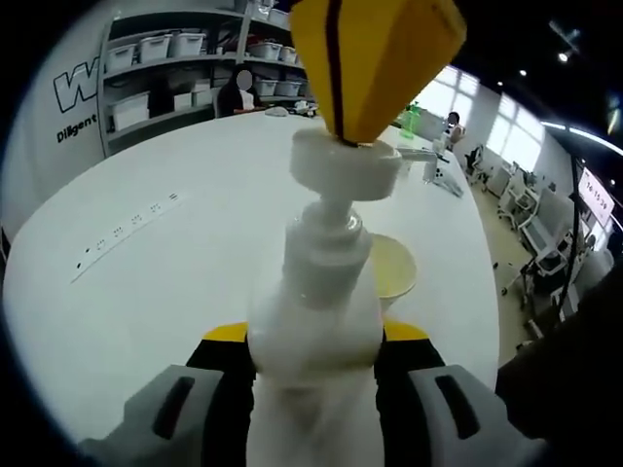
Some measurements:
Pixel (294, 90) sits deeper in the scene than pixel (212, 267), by 2.52 meters.
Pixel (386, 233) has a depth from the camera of 0.35 meters.
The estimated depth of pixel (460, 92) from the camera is 3.39 meters.
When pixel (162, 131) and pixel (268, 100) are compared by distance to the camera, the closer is pixel (162, 131).
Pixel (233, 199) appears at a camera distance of 0.36 meters.
